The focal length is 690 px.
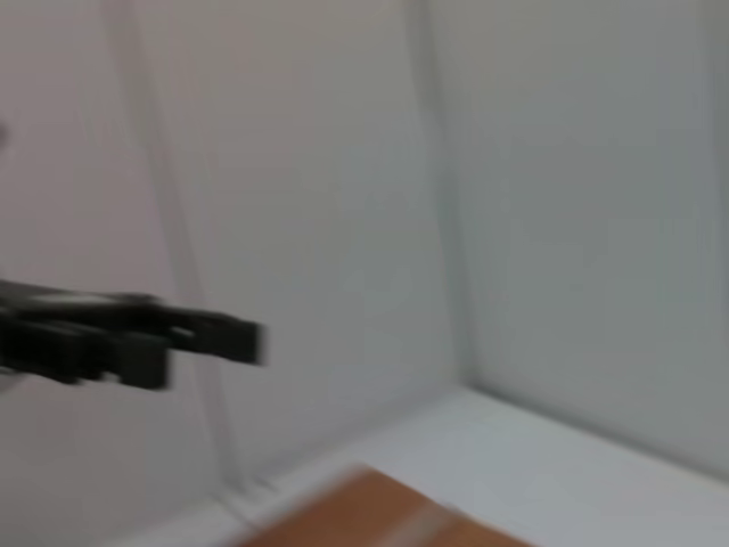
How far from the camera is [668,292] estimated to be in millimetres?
769

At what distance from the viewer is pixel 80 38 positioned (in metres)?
0.720

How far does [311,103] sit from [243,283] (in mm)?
251

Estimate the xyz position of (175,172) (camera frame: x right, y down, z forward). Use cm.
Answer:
(-22.7, -11.8, 80.0)

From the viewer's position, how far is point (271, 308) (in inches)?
35.44

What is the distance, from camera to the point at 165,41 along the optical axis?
775 mm

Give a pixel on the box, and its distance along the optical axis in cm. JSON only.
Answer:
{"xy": [377, 512], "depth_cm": 74.6}

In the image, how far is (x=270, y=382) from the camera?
0.912m

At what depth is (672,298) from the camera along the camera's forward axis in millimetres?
767

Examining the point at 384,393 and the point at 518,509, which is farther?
the point at 384,393

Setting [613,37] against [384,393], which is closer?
[613,37]

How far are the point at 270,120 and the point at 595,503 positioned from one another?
58.1cm

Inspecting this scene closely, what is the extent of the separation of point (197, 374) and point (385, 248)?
1.063 ft

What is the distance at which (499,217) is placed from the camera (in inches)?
37.20

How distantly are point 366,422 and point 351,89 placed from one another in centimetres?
47.1

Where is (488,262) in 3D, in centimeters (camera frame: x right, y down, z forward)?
(16.6, -1.8, 98.6)

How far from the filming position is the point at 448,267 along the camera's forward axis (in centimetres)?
105.7
